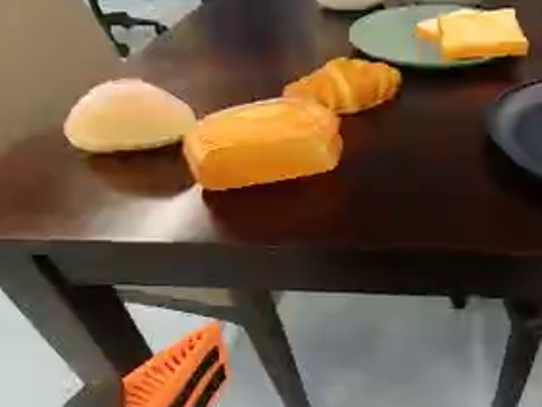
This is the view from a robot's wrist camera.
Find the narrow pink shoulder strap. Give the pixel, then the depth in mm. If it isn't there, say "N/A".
N/A
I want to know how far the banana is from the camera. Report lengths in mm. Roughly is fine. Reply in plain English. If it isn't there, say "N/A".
N/A
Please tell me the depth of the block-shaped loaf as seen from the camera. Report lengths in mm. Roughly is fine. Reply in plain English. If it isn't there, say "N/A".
Roughly 400 millimetres.
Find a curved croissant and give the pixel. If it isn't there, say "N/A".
(344, 85)
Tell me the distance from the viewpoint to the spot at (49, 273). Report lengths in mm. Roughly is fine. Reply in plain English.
469 millimetres.
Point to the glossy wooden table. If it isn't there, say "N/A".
(408, 214)
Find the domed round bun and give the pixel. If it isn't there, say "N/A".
(129, 114)
